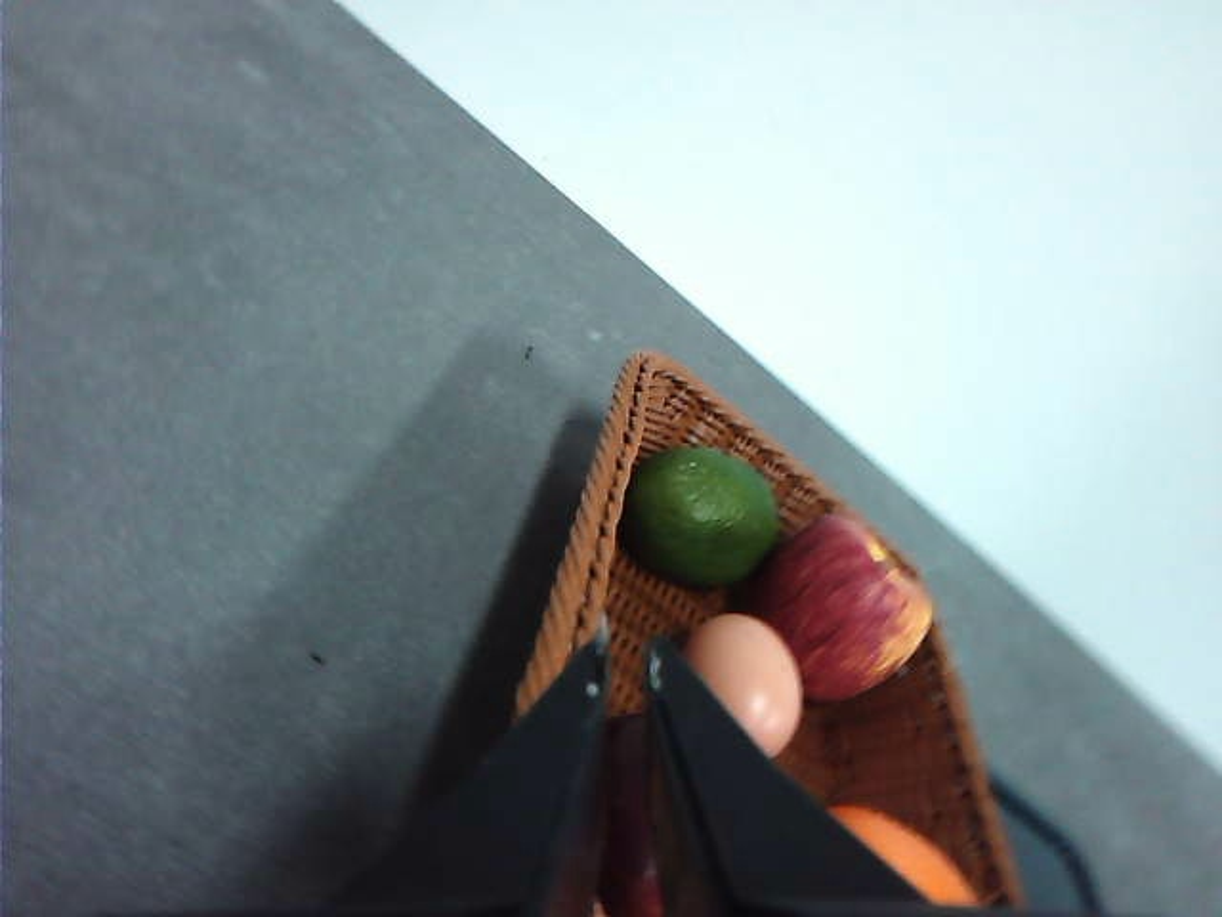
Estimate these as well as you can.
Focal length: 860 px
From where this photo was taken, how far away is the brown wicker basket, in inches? 14.2 in
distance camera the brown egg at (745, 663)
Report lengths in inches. 12.2 in
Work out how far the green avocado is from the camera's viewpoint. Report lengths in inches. 13.8 in
